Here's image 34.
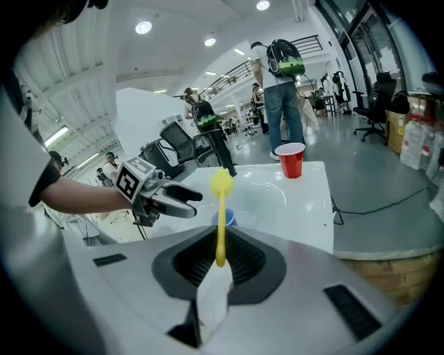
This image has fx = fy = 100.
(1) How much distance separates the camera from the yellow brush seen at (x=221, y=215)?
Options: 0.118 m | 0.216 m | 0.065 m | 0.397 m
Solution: 0.118 m
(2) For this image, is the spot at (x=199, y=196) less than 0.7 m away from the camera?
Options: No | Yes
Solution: Yes
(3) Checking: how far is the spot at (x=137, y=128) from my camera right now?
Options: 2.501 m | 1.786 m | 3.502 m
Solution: 2.501 m
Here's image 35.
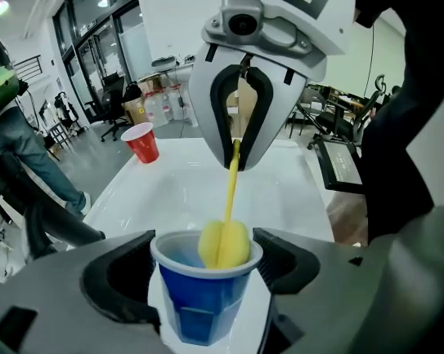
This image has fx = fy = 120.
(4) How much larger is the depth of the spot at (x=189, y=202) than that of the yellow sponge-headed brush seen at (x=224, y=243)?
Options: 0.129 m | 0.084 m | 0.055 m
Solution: 0.129 m
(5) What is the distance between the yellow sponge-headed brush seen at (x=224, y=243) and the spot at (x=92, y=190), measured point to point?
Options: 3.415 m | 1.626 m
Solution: 1.626 m
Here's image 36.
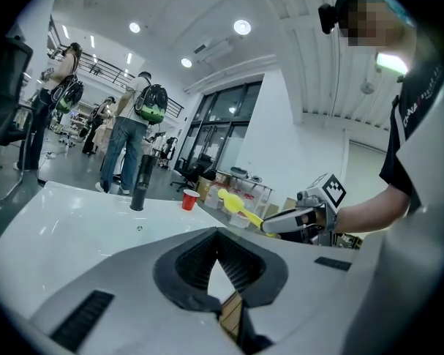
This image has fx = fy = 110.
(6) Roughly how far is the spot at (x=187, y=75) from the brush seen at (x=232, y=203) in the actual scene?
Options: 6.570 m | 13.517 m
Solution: 6.570 m
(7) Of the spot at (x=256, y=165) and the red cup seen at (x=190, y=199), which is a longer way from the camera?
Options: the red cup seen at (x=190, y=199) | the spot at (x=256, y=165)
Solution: the spot at (x=256, y=165)
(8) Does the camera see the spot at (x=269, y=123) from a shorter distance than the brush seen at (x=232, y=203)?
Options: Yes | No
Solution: No
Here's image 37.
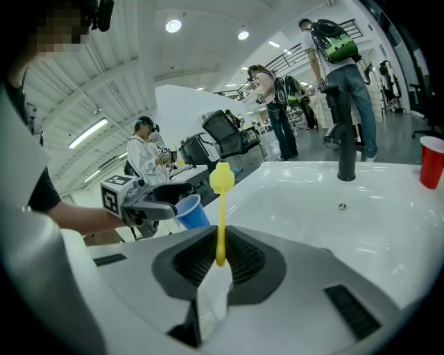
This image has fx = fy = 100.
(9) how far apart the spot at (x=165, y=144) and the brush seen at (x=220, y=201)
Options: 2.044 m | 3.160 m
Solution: 3.160 m
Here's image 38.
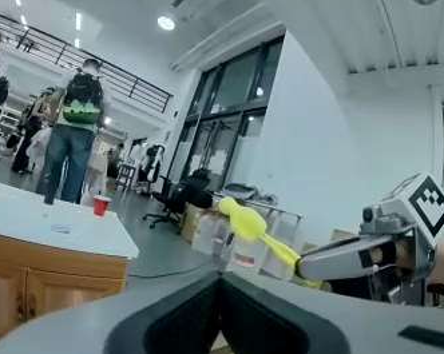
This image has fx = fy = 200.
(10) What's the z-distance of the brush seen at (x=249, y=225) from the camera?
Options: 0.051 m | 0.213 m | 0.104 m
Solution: 0.213 m
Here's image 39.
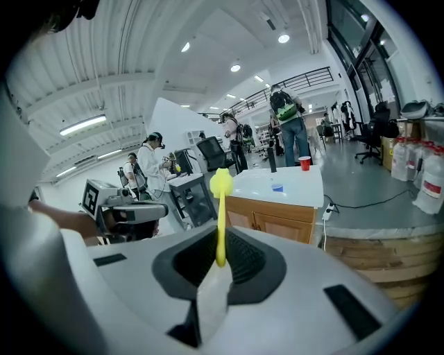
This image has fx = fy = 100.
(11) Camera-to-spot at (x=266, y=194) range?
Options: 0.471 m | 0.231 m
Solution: 0.471 m
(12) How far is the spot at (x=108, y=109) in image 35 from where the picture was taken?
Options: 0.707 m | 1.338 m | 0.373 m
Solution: 1.338 m
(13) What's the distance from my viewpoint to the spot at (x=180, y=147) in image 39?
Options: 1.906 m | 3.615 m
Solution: 3.615 m
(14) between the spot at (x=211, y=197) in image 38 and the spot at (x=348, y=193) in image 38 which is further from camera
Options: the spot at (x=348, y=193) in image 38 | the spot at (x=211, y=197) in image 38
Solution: the spot at (x=211, y=197) in image 38
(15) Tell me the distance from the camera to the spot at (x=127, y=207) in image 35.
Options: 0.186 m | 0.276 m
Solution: 0.186 m
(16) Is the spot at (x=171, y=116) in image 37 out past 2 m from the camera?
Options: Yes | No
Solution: Yes
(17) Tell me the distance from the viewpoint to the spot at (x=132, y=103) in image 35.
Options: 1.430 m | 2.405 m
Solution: 1.430 m
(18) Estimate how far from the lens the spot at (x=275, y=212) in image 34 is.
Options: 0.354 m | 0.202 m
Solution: 0.202 m
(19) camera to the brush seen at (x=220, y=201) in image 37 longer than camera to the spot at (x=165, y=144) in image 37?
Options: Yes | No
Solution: No
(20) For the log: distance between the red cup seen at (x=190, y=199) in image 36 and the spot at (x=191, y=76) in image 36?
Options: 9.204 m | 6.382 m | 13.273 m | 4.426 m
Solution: 6.382 m
